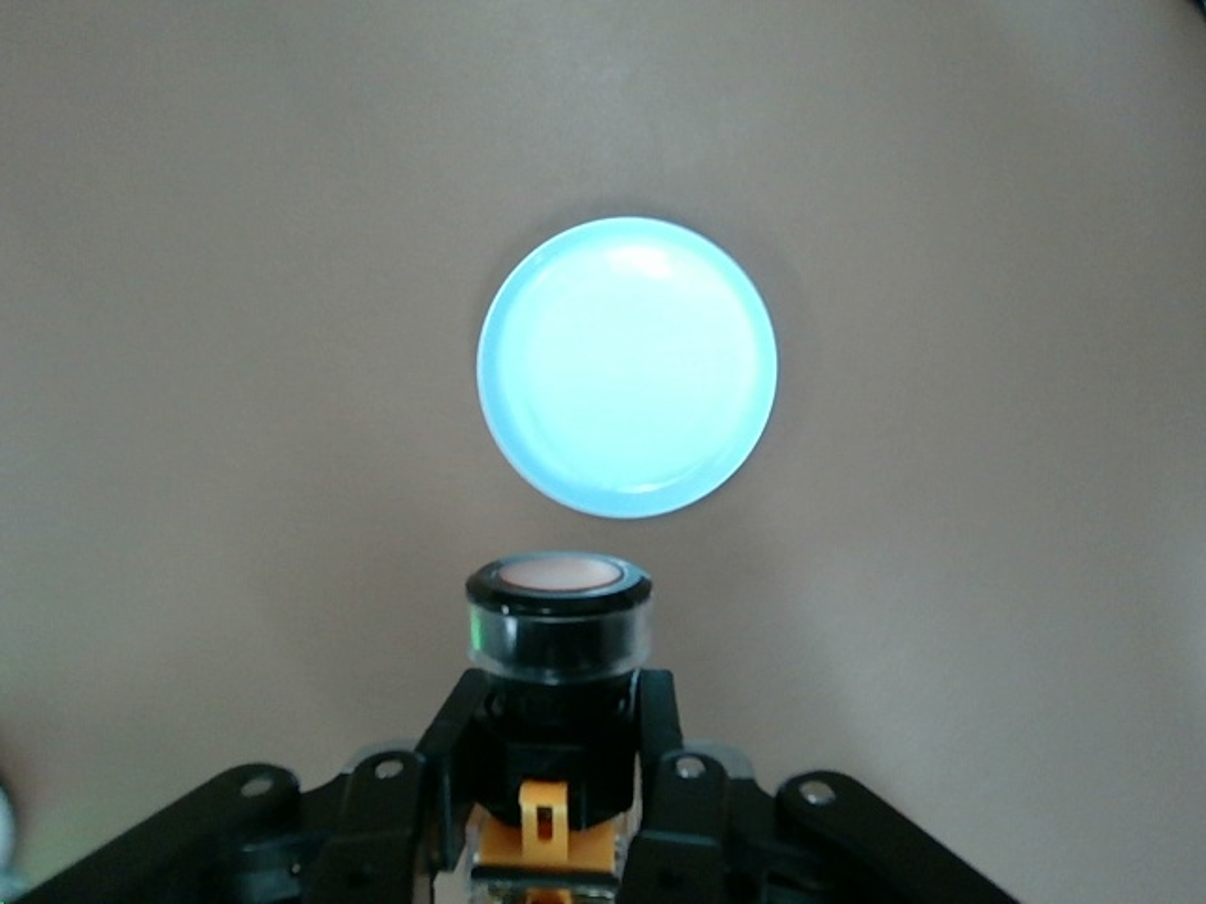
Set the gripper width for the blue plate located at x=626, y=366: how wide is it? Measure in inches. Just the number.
7.4

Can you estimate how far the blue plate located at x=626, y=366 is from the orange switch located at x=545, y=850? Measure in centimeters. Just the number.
36.2

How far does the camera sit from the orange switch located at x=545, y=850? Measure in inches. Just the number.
5.2

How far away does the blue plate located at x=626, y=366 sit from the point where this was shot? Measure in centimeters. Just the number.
46.8

